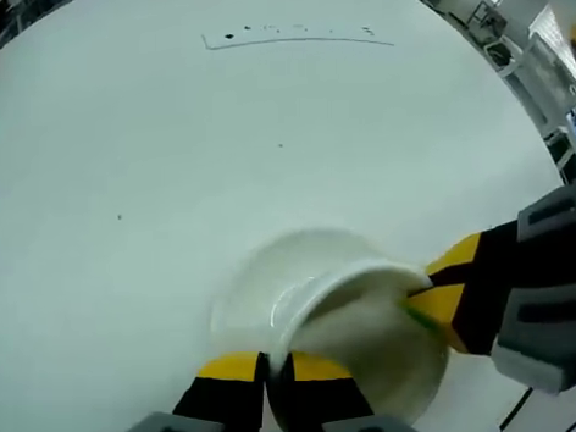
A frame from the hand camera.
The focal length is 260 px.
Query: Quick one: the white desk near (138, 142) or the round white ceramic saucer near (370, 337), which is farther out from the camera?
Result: The white desk.
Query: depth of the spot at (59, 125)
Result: 19 cm.
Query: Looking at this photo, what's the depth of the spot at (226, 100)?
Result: 23 cm.
